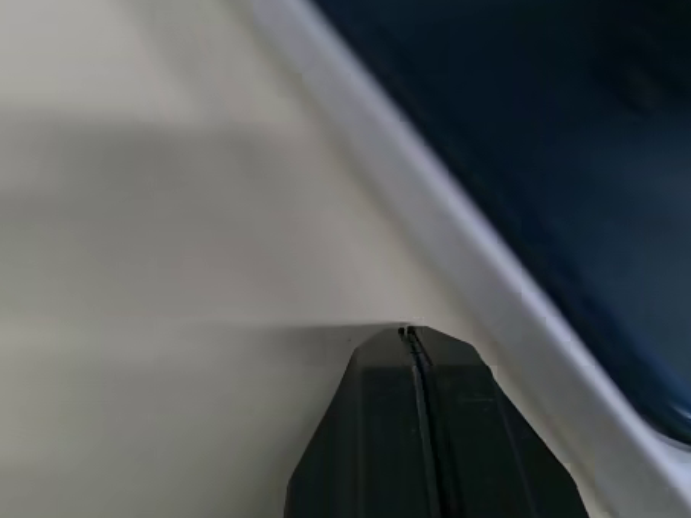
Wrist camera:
**Depth estimate for the white box at <504, 326>, please.**
0.09 meters

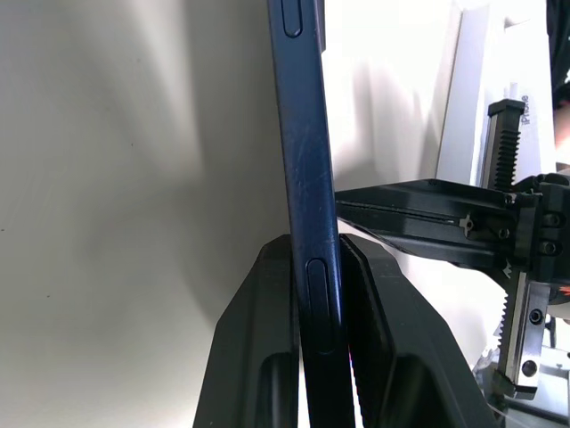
**Depth estimate for the spot at pixel <223, 148>, please.**
0.11 meters

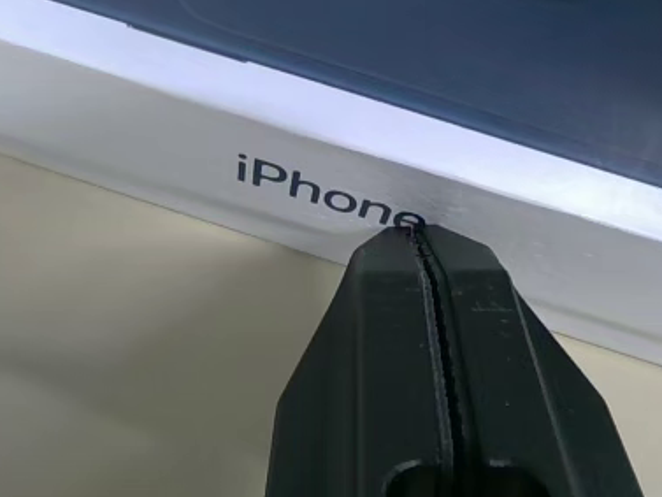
**Depth estimate for the spot at pixel <90, 81>, please.**
0.09 meters

